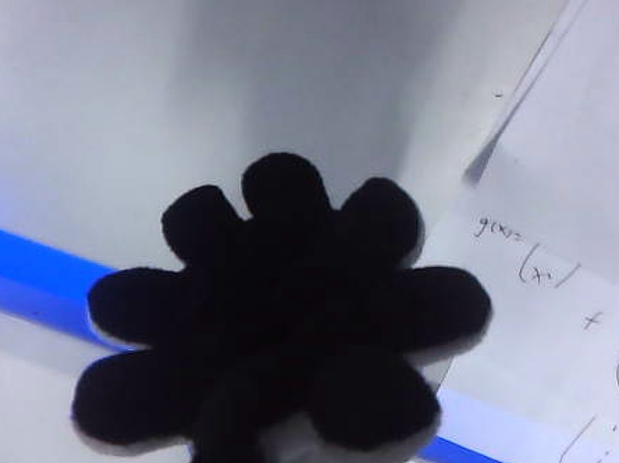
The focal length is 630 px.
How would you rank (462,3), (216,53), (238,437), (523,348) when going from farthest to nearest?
(523,348) → (216,53) → (462,3) → (238,437)

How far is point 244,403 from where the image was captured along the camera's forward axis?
105 mm

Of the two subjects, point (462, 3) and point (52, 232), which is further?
point (52, 232)

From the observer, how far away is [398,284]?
129 mm

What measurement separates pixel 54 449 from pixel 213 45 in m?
0.199

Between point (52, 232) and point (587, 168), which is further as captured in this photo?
point (52, 232)

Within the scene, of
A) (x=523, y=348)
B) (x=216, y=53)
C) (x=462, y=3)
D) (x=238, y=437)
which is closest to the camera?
(x=238, y=437)

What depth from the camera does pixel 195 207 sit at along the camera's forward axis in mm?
147

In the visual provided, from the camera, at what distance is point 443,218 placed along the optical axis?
0.211m

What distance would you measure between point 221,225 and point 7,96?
128 mm

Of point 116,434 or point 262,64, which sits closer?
point 116,434

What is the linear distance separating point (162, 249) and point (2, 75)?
84 mm

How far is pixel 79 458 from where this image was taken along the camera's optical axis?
28.8 cm

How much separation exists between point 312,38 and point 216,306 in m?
0.100

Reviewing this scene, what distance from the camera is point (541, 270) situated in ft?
0.697

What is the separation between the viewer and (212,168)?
0.220m

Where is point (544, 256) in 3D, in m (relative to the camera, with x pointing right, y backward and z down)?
(0.077, -0.210, 0.008)

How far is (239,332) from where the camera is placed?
0.421 feet

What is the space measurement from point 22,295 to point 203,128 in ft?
0.393

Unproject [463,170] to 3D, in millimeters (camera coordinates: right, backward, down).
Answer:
(49, -203, -20)

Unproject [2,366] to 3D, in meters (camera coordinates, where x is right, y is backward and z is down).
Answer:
(-0.133, -0.274, 0.058)

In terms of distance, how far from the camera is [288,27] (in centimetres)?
19.5

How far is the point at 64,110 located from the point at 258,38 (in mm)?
77
